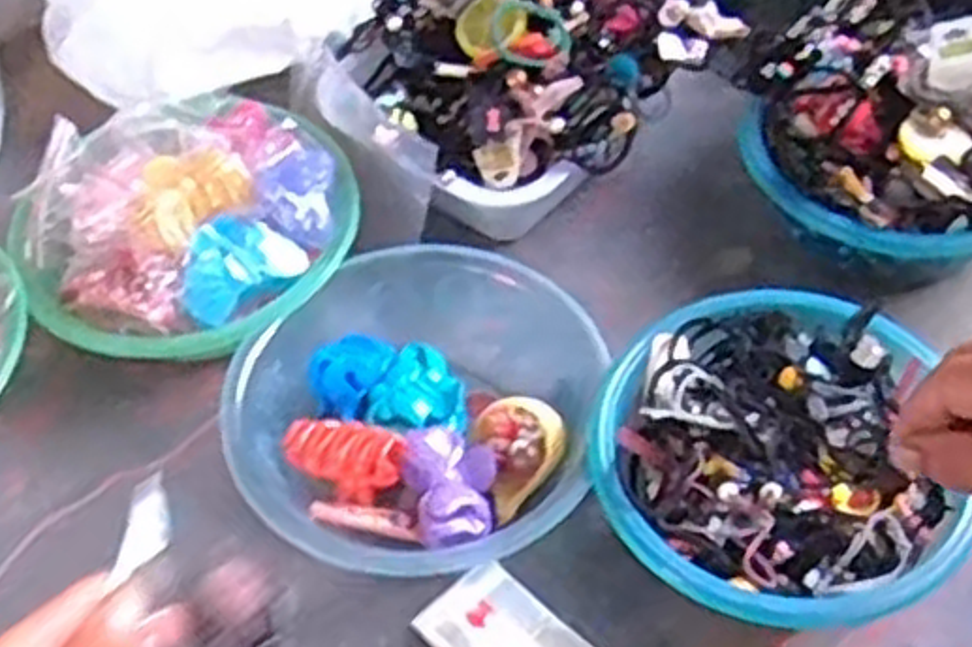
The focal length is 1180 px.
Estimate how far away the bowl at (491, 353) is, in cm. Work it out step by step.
Edge pixels: (218, 410), (594, 410)
Actual size ≈ 24.1 cm
Apparent size = 594 - 218 = 376 px
Distance = focal length × actual size / apparent size = 1180 × 24.1 / 376 = 75.6 cm
